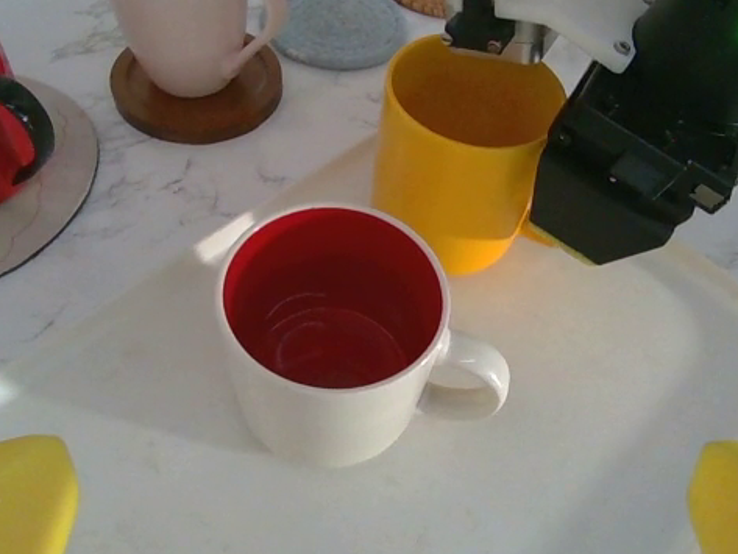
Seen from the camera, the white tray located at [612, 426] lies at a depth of 0.28 metres.
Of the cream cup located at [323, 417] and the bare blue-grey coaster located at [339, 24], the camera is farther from the bare blue-grey coaster.
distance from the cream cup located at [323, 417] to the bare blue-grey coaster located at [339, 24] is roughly 0.33 metres
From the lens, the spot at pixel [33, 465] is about 0.09 metres away.
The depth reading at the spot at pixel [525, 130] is 0.30 metres.
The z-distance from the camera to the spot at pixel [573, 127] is 0.22 metres.
